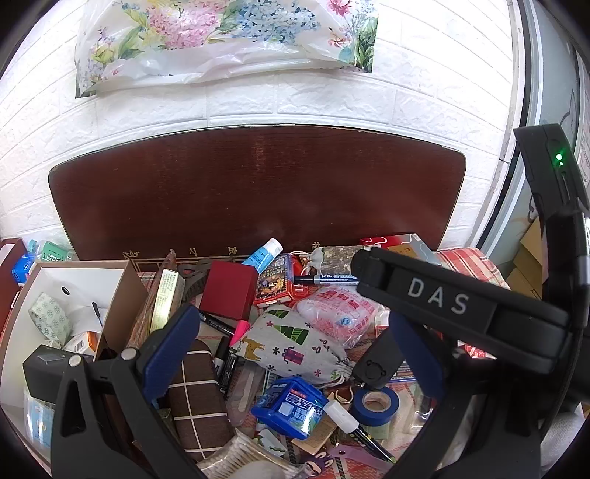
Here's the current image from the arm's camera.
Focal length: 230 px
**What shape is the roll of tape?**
Round, like a ring

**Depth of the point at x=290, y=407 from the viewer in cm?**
17.3 centimeters.

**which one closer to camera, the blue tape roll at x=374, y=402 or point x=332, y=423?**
Point x=332, y=423.

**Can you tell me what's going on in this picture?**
A black robotic gripper is positioned over a cluttered pile of small household items, with a dark wooden panel and a white brick-patterned wall behind them.

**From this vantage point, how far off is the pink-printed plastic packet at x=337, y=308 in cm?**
26.4 centimeters.

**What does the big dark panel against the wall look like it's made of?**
Polished wood

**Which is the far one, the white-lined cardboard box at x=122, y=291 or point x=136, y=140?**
Point x=136, y=140.

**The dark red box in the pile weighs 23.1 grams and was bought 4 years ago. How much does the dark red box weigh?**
The dark red box weighs 23.1 grams.

